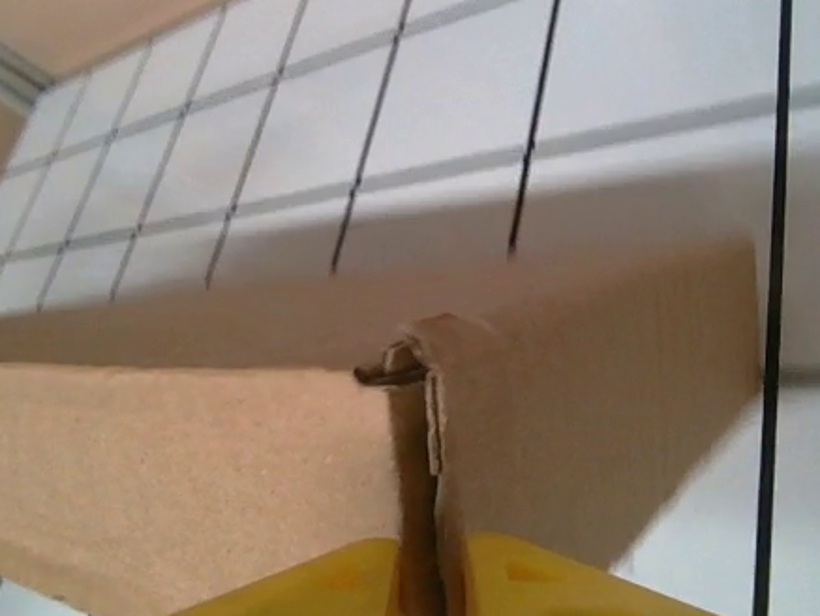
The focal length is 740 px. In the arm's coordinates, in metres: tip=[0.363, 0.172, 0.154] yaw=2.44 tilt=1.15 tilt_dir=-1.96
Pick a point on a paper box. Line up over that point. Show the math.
Paper box: pixel (121, 466)
Where the gripper would land: (434, 576)
Error right in the picture ~ -0.061 m
Error up in the picture ~ 0.026 m
Picture right, in the arm's axes = (cos(yaw), sin(yaw)) = (cos(2.44), sin(2.44)) = (-0.764, 0.645)
Picture up, in the arm's axes = (-sin(yaw), cos(yaw)) = (-0.645, -0.764)
Move = error right * picture right + error up * picture up = -0.061 * (-0.764, 0.645) + 0.026 * (-0.645, -0.764) = (0.030, -0.059) m
Target = tip + move = (0.363, 0.172) + (0.030, -0.059) = (0.393, 0.113) m
Length of the move = sqrt(0.030**2 + (-0.059)**2) = 0.066 m
Already lined up (within 0.02 m)? 0.066 >= 0.02, so no
